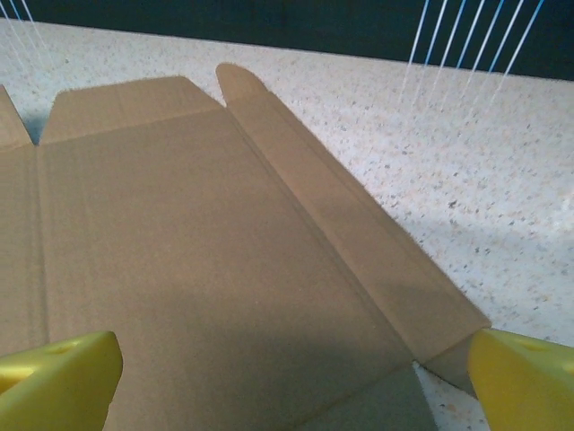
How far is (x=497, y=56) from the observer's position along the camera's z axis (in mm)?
394

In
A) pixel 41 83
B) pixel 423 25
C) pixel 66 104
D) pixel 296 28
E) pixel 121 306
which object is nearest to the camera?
pixel 121 306

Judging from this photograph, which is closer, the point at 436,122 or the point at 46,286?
the point at 46,286

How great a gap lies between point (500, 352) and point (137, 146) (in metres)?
0.286

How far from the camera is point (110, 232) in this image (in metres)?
0.227

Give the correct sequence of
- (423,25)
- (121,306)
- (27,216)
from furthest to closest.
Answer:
(423,25) → (27,216) → (121,306)

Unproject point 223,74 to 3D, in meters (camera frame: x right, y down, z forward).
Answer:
(-0.069, -0.154, 0.371)

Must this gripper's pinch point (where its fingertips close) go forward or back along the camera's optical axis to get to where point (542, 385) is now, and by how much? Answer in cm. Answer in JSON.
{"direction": "back", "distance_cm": 2.6}

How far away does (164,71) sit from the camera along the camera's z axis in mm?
382

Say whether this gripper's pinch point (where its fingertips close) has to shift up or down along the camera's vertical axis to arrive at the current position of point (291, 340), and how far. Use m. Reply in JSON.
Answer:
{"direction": "down", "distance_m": 0.028}

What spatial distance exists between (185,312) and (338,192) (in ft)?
0.445

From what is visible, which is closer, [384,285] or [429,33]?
[384,285]

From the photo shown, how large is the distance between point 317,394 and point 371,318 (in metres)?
0.051

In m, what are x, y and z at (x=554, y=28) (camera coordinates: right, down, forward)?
(0.281, -0.201, 0.368)

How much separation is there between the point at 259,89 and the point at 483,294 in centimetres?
27.6

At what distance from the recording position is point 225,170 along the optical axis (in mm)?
272

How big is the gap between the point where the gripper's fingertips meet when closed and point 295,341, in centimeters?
9.3

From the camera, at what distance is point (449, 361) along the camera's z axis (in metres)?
0.175

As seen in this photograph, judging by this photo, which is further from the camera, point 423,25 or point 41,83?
point 423,25

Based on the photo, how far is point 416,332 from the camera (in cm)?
18.7

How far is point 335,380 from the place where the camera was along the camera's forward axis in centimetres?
16.9

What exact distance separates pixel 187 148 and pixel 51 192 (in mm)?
103

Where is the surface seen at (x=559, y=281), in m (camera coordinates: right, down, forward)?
(0.166, 0.038, 0.212)

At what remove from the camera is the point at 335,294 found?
0.201m

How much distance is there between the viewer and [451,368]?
0.567 feet

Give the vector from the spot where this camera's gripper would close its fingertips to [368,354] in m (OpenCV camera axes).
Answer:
(0.039, 0.034, 0.085)

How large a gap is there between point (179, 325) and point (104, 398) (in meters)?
0.100
